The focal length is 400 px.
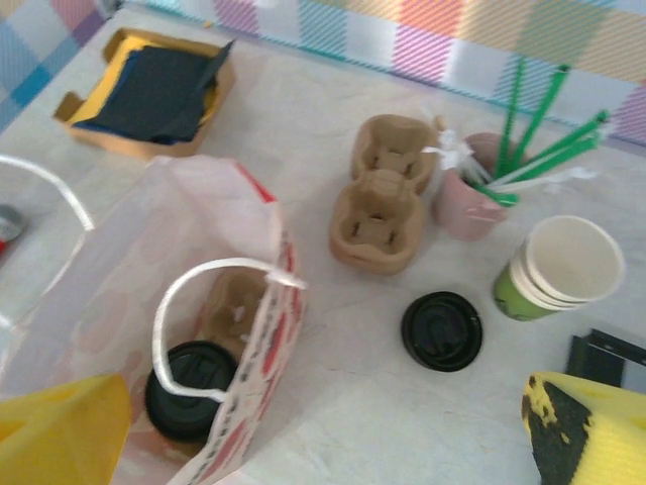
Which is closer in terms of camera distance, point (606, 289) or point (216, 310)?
point (606, 289)

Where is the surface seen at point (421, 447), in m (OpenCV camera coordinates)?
(0.115, 0.227, 0.441)

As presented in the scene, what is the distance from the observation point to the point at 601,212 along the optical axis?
1.818ft

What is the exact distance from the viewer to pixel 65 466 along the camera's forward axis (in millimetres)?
72

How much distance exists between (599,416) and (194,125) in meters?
0.56

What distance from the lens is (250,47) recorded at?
73.9cm

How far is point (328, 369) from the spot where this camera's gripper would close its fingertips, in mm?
405

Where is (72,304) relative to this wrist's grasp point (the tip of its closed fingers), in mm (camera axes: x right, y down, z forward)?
(-179, 9, 191)

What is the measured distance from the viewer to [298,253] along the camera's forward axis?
1.794ft

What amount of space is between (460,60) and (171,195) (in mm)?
520

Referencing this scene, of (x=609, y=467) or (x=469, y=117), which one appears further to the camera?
(x=469, y=117)

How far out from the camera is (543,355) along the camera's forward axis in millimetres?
477

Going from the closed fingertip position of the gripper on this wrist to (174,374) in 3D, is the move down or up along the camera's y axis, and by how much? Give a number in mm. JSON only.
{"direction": "down", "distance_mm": 83}

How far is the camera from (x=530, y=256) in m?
0.38

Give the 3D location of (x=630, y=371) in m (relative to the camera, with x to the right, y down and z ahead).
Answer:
(0.339, 0.138, 0.427)

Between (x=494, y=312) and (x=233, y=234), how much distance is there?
0.34 metres

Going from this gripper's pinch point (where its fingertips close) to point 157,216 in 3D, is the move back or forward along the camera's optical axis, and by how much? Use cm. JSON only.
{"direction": "forward", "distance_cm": 24.0}

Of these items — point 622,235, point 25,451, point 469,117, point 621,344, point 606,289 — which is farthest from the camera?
point 469,117

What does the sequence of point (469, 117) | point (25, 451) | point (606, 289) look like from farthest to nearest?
point (469, 117) > point (606, 289) > point (25, 451)

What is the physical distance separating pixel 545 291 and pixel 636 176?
0.35 metres

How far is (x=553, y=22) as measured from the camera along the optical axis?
1.720ft

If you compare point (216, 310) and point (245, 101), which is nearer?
point (216, 310)

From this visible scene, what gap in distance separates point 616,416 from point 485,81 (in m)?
0.68

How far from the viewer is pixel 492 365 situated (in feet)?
1.56

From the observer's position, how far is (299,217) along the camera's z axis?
1.870 ft

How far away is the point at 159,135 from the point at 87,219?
0.514 ft

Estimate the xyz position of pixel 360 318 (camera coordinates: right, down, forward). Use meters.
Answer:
(0.054, 0.095, 0.505)
